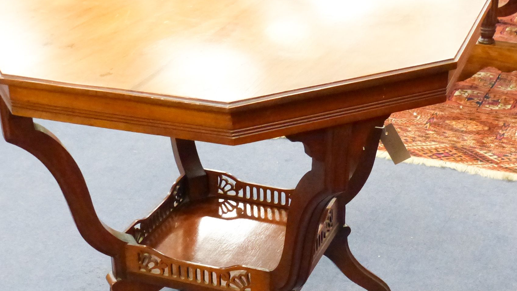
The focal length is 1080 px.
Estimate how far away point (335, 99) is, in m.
1.584
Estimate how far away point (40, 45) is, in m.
1.715
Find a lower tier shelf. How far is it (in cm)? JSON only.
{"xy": [222, 233], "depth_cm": 208.5}
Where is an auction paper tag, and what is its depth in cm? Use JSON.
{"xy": [394, 144], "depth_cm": 190.4}
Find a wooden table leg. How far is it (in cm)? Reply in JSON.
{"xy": [96, 238], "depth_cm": 190.1}
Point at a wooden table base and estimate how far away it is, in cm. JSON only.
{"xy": [229, 255], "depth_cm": 201.2}
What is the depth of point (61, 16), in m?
1.823
